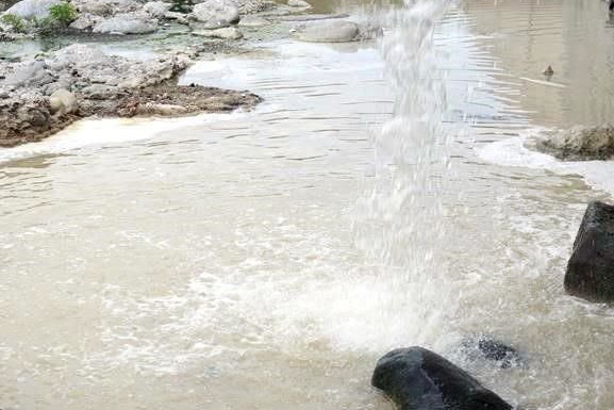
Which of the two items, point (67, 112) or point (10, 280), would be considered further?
point (67, 112)

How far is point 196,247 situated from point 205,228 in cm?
39

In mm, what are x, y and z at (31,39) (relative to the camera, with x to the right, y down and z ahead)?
(-4278, -2562, 15973)

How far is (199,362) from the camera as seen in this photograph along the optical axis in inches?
219

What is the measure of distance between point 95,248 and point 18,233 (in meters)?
0.72

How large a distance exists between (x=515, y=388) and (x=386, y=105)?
20.4 feet

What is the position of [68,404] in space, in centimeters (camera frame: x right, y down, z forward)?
(-120, 100, 514)

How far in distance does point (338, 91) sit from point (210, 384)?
6.99 metres

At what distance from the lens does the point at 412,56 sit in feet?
26.3

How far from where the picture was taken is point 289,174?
29.0 ft

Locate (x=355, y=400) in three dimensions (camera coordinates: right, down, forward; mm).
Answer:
(244, 978, 5171)

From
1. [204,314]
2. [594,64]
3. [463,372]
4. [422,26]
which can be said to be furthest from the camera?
[594,64]

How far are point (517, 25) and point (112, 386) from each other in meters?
12.1

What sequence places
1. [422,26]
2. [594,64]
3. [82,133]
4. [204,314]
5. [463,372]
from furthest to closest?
[594,64], [82,133], [422,26], [204,314], [463,372]

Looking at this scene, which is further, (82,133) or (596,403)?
(82,133)

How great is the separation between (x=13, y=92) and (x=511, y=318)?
7.04m

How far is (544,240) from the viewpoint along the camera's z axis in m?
7.29

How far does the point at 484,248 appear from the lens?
23.4ft

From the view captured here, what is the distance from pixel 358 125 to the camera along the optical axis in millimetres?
10430

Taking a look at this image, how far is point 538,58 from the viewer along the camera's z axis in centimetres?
1367

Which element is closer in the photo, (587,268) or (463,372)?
(463,372)

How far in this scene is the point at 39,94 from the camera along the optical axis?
11085mm

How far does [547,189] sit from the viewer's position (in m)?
8.41
